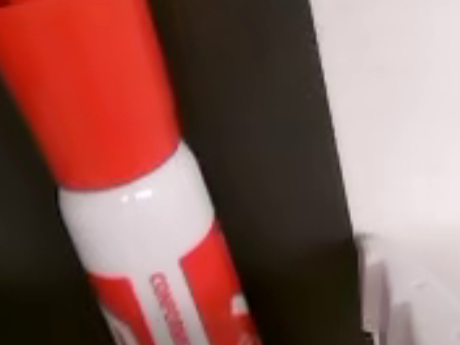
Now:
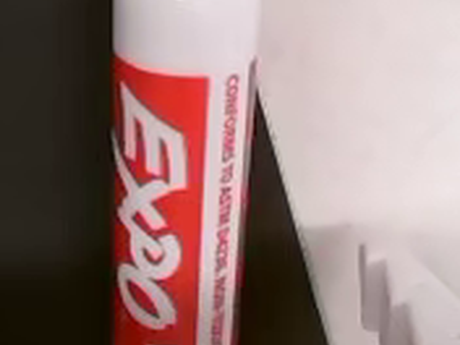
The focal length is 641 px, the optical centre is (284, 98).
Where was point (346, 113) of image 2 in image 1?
[431, 251]
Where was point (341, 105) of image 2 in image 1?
[427, 244]
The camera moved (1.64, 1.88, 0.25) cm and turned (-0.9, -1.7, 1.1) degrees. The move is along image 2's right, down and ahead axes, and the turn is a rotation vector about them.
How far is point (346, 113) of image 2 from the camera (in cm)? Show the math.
In image 1: (431, 251)
Lens distortion: small
Corrected for the turn = (431, 251) rotated by (0.9, 1.7, -1.1) degrees = (453, 238)
Disparity in y = 238 − 113 = 125 px
Pixels from centre = 238 − 98 = 140 px
Depth = (focal length × move down − pixels from centre × move ahead) / disparity = (641 × 1.88 − 140 × 0.25) / 125 = (1205.08 − 35) / 125 = 1170.08 / 125 = 9.4 cm
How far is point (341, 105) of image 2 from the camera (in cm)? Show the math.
In image 1: (427, 244)
Lens distortion: small
Corrected for the turn = (427, 244) rotated by (0.9, 1.7, -1.1) degrees = (449, 231)
Disparity in y = 231 − 105 = 126 px
Pixels from centre = 231 − 98 = 133 px
Depth = (focal length × move down − pixels from centre × move ahead) / disparity = (641 × 1.88 − 133 × 0.25) / 126 = (1205.08 − 33.25) / 126 = 1171.83 / 126 = 9.3 cm
